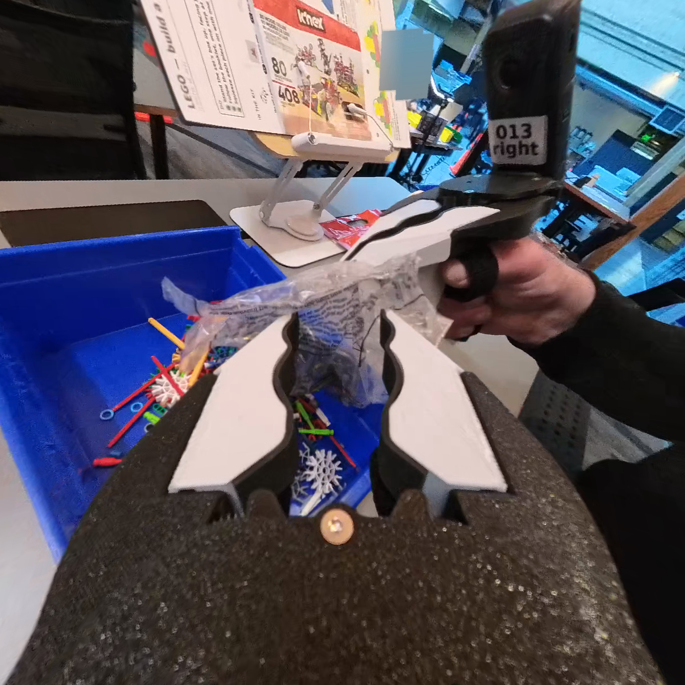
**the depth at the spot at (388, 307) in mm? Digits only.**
152

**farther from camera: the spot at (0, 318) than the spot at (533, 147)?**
Yes.

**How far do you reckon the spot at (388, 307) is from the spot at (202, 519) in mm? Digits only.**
121

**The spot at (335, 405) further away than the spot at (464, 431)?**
Yes.

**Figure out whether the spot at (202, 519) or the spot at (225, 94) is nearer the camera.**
spot at (202, 519)

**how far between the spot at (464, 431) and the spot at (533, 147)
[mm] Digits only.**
210

